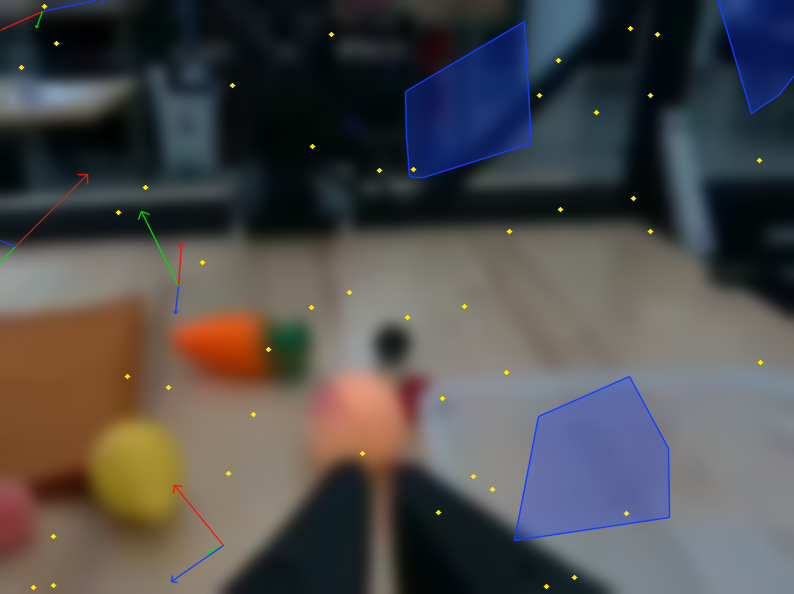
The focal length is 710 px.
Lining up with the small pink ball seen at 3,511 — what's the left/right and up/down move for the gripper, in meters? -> left 0.154m, then down 0.112m
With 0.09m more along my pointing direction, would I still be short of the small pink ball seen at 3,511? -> yes
